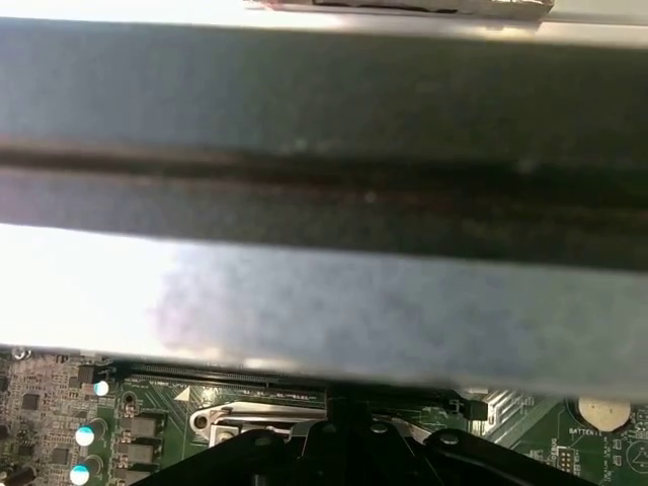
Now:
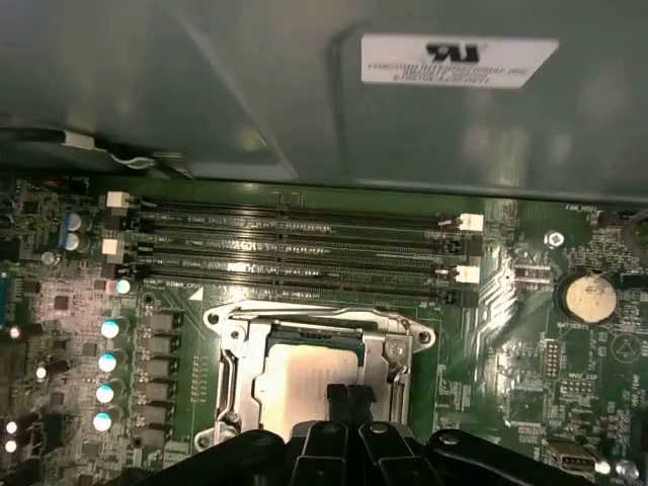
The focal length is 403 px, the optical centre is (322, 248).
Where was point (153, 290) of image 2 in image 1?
[135, 388]
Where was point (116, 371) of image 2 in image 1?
[90, 482]
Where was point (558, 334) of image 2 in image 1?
[570, 441]
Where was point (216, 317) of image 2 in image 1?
[203, 421]
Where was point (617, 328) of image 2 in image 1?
[631, 435]
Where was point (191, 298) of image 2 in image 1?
[177, 398]
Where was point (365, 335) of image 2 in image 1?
hidden
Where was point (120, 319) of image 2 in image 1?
[97, 422]
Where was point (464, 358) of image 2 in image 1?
hidden
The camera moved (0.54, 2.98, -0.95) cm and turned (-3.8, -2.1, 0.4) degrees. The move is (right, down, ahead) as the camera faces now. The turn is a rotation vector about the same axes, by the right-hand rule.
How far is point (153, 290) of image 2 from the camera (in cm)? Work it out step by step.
In image 1: (135, 388)
Lens distortion: small
Without the rotation = (135, 388) rotated by (3.8, 2.1, -0.4) degrees = (157, 358)
Disparity in y = 358 − 290 = 68 px
Pixels from centre = 358 − 248 = 110 px
Depth = (focal length × move down − pixels from centre × move ahead) ÷ disparity = (403 × 2.98 − 110 × (-0.95)) ÷ 68 = (1200.94 − (-104.5)) ÷ 68 = 1305.44 ÷ 68 = 19.2 cm
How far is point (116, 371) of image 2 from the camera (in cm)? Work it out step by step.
In image 1: (90, 482)
Lens distortion: small
Without the rotation = (90, 482) rotated by (3.8, 2.1, -0.4) degrees = (118, 445)
Disparity in y = 445 − 371 = 74 px
Pixels from centre = 445 − 248 = 197 px
Depth = (focal length × move down − pixels from centre × move ahead) ÷ disparity = (403 × 2.98 − 197 × (-0.95)) ÷ 74 = (1200.94 − (-187.15)) ÷ 74 = 1388.09 ÷ 74 = 18.8 cm
